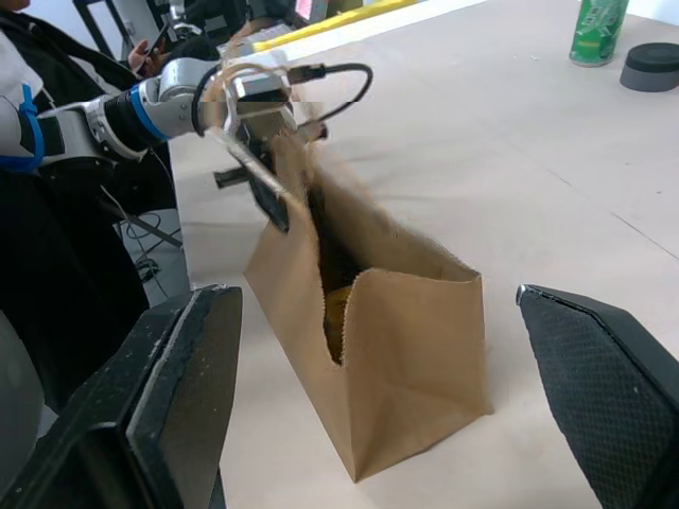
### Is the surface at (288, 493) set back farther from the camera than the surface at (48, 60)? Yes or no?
No

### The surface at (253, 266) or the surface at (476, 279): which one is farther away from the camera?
The surface at (253, 266)

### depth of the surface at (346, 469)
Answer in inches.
Around 10.2 inches

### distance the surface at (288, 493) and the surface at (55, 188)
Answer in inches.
Around 13.9 inches

